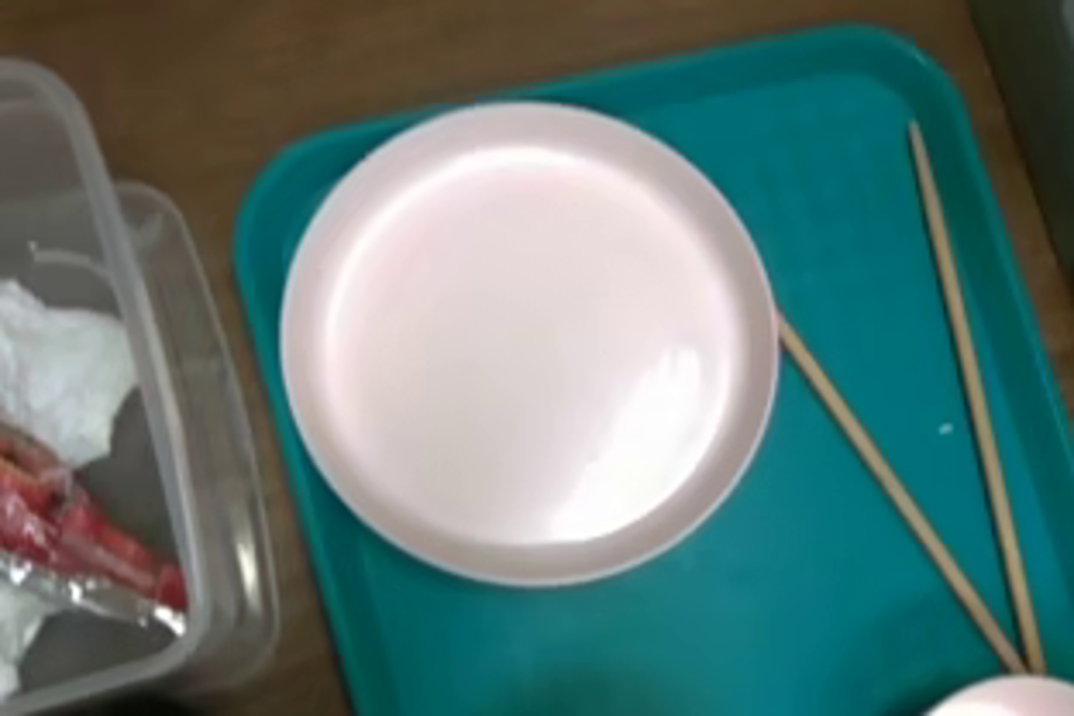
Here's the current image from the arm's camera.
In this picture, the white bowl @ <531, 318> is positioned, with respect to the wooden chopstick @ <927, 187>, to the left.
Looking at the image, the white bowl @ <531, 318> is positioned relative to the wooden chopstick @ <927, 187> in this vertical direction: down.
